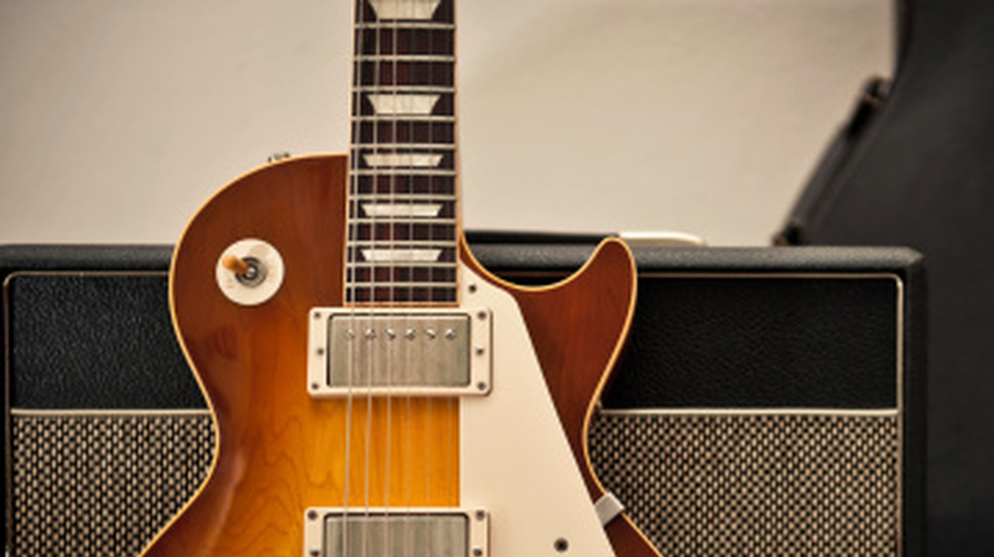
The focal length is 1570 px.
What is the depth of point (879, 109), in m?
1.025
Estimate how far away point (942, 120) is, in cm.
101.9
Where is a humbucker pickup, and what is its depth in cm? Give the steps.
Position in the image: (394, 552)
Opposite edges: (303, 552), (485, 552)
Apparent size = 485 - 303 = 182 px
True size ≈ 9.0 cm
Depth = focal length * true size / apparent size = 1570 * 9.0 / 182 = 77.6 cm
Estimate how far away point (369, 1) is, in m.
0.827
